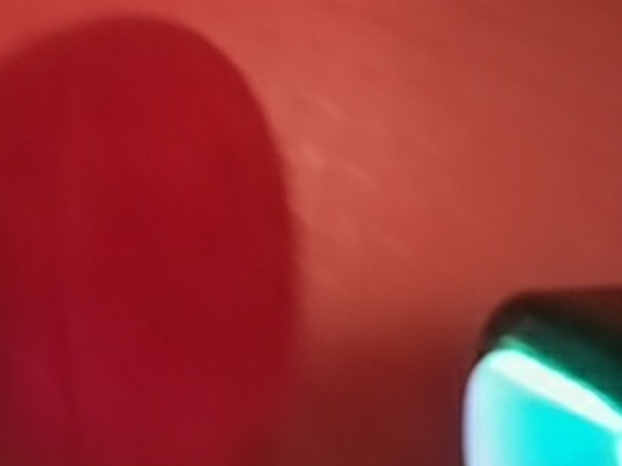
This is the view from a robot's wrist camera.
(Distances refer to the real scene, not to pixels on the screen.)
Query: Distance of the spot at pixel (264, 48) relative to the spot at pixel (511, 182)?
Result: about 0.043 m
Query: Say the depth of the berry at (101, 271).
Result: about 0.105 m
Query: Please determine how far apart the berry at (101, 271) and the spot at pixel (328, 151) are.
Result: about 0.038 m
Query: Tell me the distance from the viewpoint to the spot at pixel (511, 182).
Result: about 0.118 m
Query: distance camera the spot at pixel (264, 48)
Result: about 0.111 m
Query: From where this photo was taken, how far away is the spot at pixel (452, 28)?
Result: about 0.118 m
